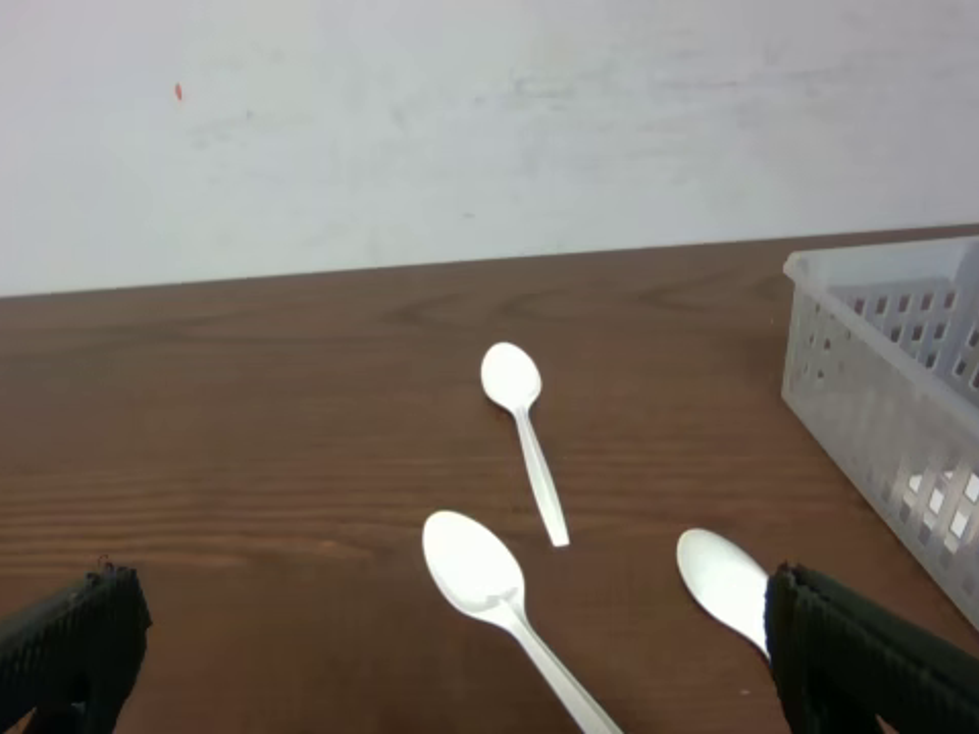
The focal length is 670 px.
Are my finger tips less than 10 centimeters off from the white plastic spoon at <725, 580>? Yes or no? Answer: no
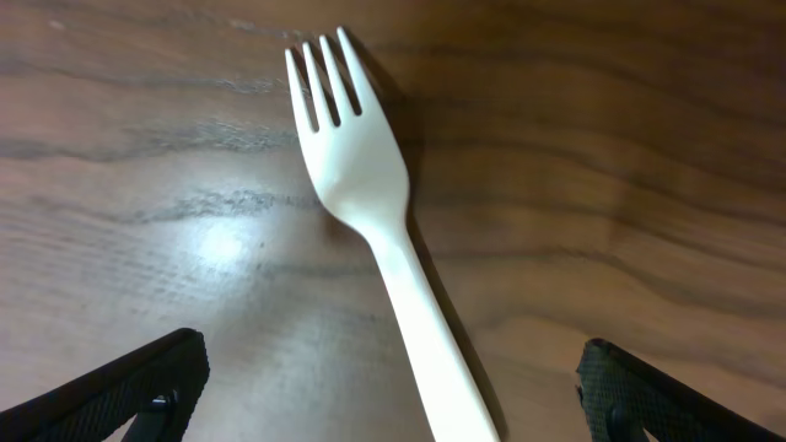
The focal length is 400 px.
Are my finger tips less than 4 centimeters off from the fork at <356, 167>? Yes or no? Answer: no
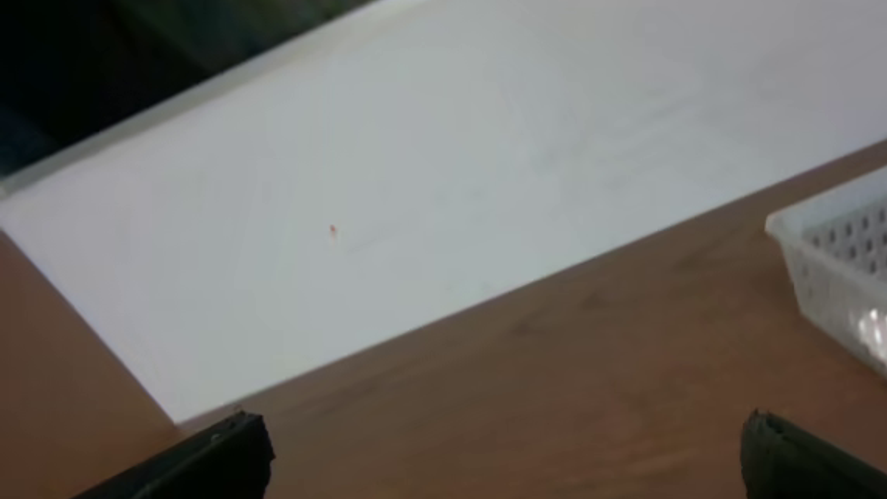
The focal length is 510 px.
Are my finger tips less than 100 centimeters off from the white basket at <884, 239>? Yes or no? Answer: yes
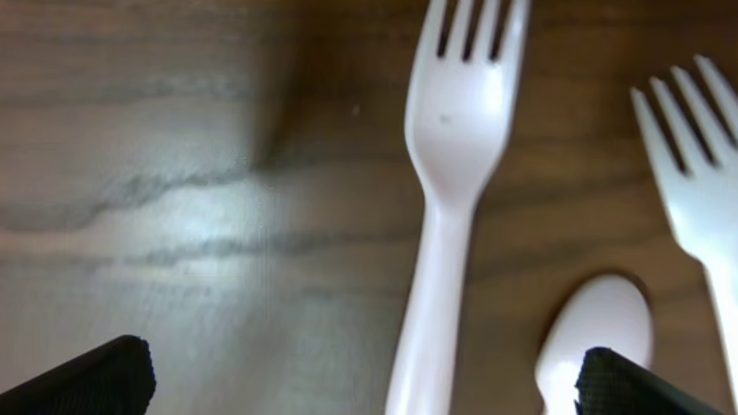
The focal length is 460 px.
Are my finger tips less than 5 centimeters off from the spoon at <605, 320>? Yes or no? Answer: no
